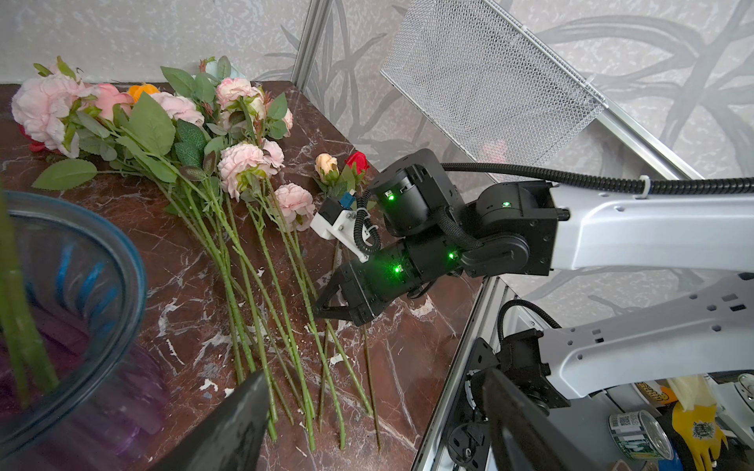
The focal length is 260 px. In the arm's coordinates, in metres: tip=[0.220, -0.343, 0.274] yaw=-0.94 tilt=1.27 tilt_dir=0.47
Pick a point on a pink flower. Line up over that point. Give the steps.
Pink flower: at (294, 198)
Going straight down, the gripper lands at: (246, 464)
Gap right in the picture ≈ -0.032 m (measured parallel to the ground, though from here the point appears right of the landing spot)
Gap up in the picture ≈ 0.301 m
Picture right, in the arm's axes = (cos(yaw), sin(yaw)) = (cos(-0.94), sin(-0.94)) = (0.590, -0.808)
Picture up, in the arm's axes = (-sin(yaw), cos(yaw)) = (0.808, 0.590)
Move = gap right · picture right + gap up · picture up = -0.032 · (0.590, -0.808) + 0.301 · (0.808, 0.590) = (0.224, 0.203) m
Target = tip + move = (0.220, -0.343) + (0.224, 0.203) = (0.444, -0.140) m
Distance to move = √(0.224² + 0.203²) = 0.302 m
Lined up to begin with (within 0.02 m)? 0.302 ≥ 0.02, so no
